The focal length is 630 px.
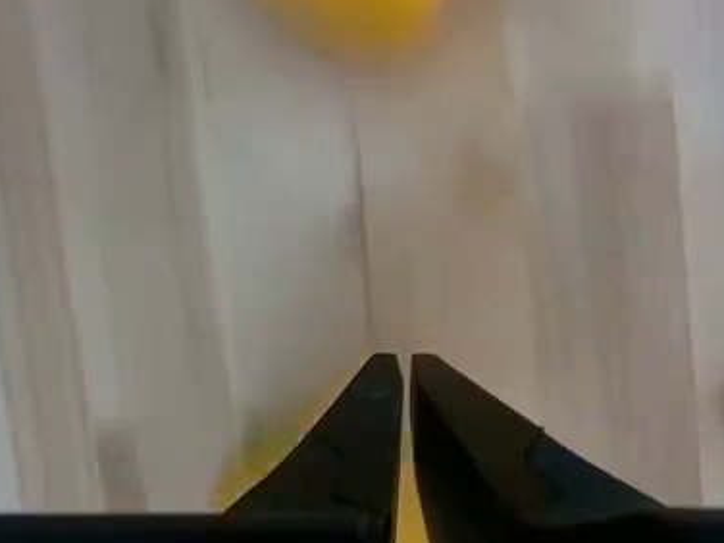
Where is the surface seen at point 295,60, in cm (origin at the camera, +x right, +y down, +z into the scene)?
(-1.9, -6.0, 18.1)

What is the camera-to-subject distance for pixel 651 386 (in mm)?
180

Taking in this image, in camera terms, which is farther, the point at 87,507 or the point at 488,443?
the point at 87,507

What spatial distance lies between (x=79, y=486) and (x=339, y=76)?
14.9 cm

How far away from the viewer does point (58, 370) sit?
0.193 m

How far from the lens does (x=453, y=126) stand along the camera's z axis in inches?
7.04

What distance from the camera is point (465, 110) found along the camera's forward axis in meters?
0.178

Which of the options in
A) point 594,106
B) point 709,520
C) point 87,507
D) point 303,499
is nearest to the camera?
point 709,520

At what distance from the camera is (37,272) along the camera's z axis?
19.1 cm

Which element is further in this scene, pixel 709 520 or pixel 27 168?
pixel 27 168

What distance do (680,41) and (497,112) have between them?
0.053m

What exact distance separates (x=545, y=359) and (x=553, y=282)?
0.074ft

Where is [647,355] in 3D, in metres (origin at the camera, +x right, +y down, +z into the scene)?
(0.082, 0.024, 0.180)

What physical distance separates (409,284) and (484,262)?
0.022m

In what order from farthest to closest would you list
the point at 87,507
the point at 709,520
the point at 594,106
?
1. the point at 87,507
2. the point at 594,106
3. the point at 709,520

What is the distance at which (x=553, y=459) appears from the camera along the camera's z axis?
6.9cm

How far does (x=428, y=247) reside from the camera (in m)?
0.182

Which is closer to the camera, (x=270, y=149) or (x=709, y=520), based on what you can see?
(x=709, y=520)

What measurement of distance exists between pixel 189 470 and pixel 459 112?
13.4 centimetres

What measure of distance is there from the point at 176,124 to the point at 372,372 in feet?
0.390

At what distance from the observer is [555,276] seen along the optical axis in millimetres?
180

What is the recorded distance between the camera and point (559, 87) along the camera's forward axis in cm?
17.6

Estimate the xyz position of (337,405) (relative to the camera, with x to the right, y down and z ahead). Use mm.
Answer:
(-3, 18, 84)
